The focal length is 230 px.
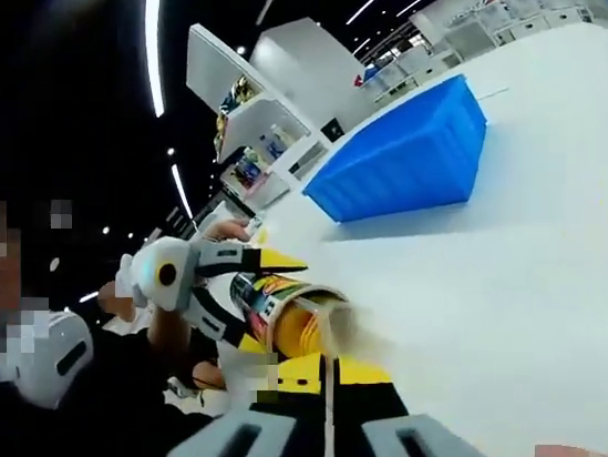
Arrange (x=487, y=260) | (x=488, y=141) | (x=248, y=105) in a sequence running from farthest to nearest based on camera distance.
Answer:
1. (x=248, y=105)
2. (x=488, y=141)
3. (x=487, y=260)

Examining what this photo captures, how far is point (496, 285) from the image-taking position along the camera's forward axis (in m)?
0.098

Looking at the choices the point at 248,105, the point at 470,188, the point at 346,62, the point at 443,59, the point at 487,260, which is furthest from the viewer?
the point at 346,62

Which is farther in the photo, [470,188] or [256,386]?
[256,386]

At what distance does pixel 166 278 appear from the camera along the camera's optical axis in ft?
0.680

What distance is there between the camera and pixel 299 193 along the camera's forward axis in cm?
88.0

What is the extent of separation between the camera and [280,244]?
0.564 metres

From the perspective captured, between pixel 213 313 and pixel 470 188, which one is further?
pixel 213 313

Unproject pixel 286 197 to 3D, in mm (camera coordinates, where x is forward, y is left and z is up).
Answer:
(1111, 86, 146)

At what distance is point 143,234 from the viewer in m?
4.860

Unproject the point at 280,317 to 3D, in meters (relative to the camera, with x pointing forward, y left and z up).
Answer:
(0.153, 0.017, -0.061)

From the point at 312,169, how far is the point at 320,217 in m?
0.743

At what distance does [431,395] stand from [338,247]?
0.226m

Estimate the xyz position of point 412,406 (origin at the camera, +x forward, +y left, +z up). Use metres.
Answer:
(0.089, -0.056, -0.097)

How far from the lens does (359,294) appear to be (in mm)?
201

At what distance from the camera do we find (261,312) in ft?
0.535

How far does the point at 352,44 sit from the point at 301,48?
2.634 metres

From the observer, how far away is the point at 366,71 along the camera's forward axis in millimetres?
2245

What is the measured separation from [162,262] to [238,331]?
105 mm

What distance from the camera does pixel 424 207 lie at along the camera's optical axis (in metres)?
0.207

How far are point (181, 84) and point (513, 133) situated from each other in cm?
362.6

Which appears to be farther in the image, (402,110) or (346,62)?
(346,62)

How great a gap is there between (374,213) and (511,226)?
172mm
